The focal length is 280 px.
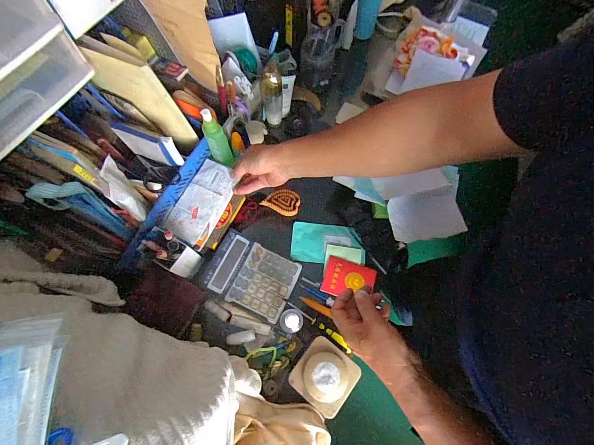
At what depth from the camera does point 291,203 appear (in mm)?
640

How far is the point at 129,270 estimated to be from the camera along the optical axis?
1.628 ft

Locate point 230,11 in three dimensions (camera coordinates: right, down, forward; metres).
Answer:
(-0.148, -0.475, 0.636)

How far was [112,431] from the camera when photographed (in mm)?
236

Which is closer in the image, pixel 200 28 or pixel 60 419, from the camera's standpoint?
pixel 60 419

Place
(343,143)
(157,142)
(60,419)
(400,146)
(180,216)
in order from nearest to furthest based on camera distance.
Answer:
(60,419), (400,146), (343,143), (157,142), (180,216)

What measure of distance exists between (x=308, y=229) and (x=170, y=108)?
355 millimetres

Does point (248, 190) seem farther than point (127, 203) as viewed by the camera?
Yes

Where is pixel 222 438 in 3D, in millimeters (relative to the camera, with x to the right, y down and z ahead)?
(-89, 259, 338)

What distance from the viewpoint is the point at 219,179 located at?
0.58m

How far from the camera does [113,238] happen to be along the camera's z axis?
1.579 ft

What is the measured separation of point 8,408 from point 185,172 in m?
0.45

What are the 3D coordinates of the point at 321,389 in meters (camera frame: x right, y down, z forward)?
(0.040, 0.276, 0.468)

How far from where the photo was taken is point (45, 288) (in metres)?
0.39

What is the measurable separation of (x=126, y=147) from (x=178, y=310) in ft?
1.08

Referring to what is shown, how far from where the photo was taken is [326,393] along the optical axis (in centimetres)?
47.2

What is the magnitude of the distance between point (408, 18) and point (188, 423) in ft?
3.69

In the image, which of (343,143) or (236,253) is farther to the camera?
(236,253)

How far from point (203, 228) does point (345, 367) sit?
366 mm

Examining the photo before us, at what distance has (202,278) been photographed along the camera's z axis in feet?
1.88

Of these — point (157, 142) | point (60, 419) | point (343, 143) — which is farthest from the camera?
point (157, 142)

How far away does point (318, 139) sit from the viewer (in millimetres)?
436

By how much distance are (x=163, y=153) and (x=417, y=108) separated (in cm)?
42.1
